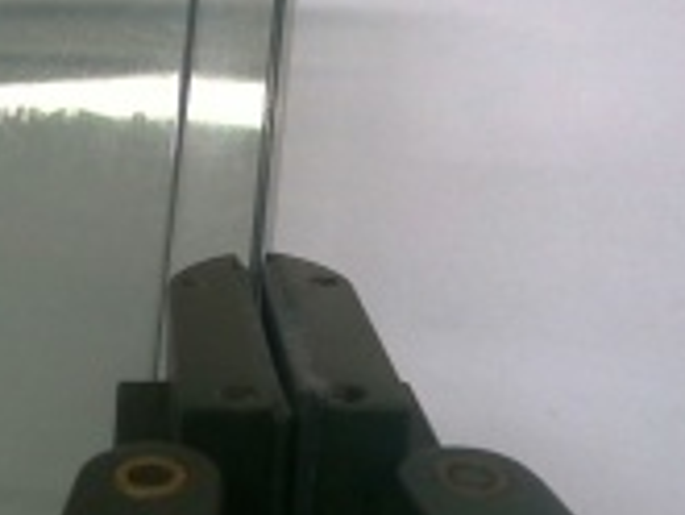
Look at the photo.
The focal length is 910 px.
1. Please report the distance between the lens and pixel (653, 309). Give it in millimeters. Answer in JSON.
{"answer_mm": 154}
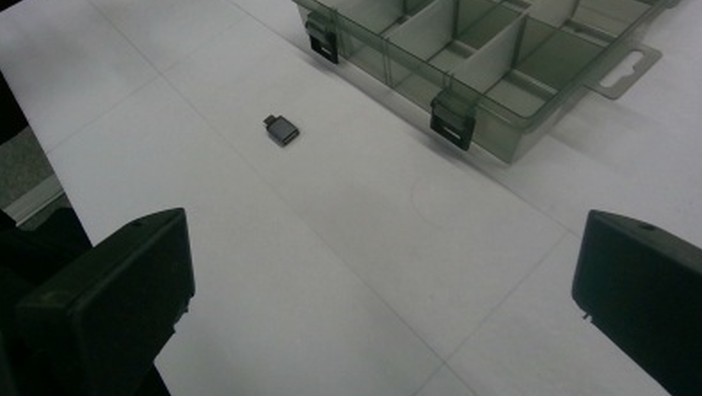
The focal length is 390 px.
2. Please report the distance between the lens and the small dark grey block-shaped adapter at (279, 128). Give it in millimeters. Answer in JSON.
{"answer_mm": 256}
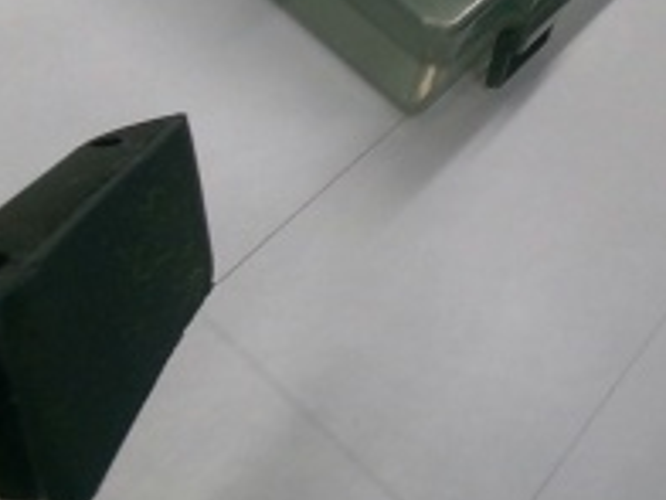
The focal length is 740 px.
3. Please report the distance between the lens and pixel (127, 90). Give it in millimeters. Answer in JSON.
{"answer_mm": 207}
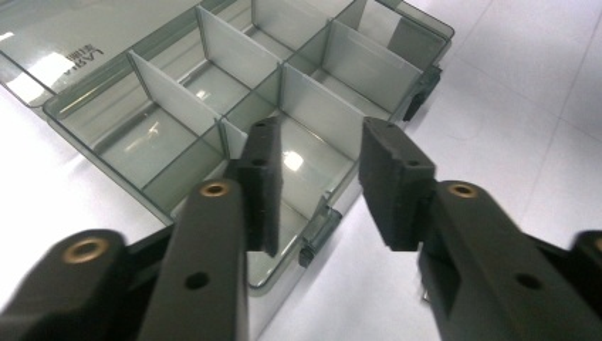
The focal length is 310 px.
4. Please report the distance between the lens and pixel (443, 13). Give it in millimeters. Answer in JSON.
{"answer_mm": 270}
